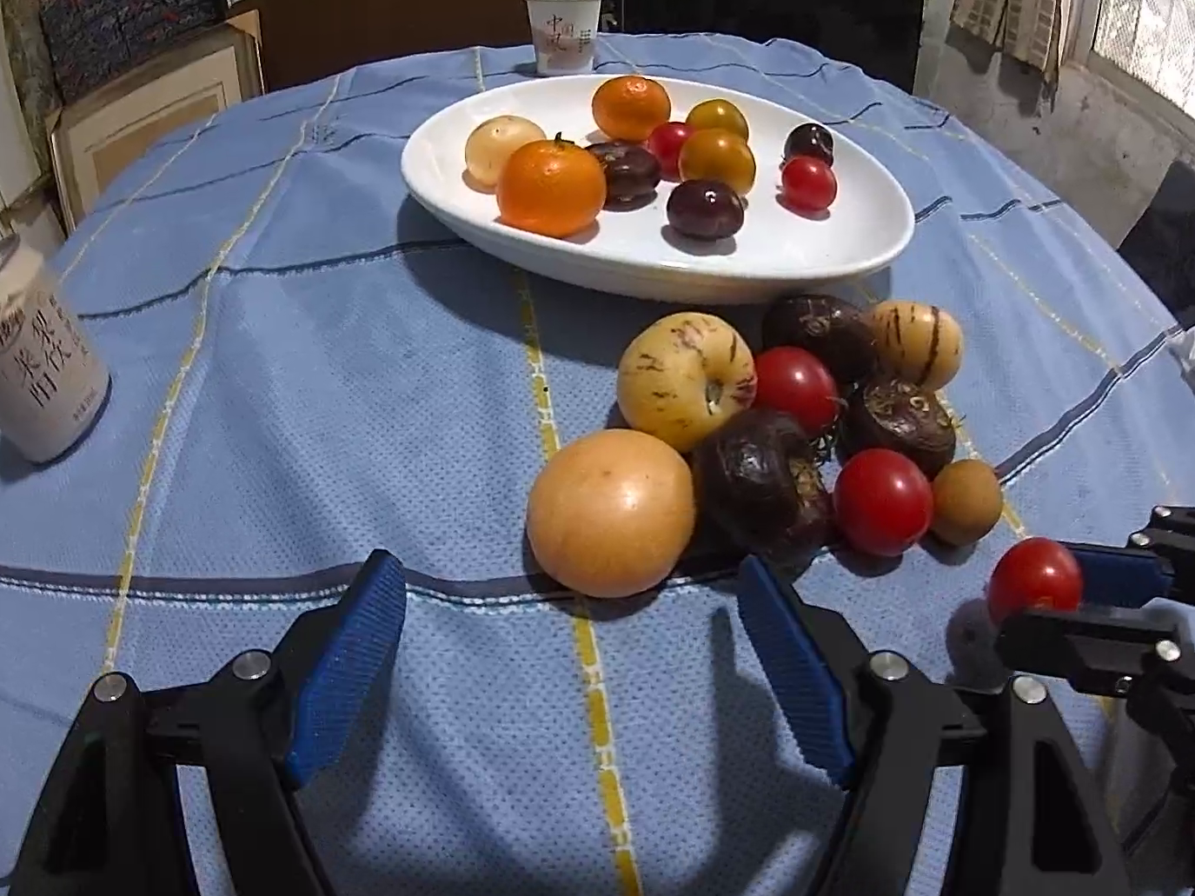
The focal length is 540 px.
If this scene were split into depth-ordered layers for compositing, would the layer for the large pale orange fruit @ 610,512 sit above the layer for the paper cup?
=> yes
Calling sorted(objects, key=lambda o: o.y) on pixel coordinates with y pointing down, which is last, the large pale orange fruit @ 610,512 or the paper cup?
=> the large pale orange fruit
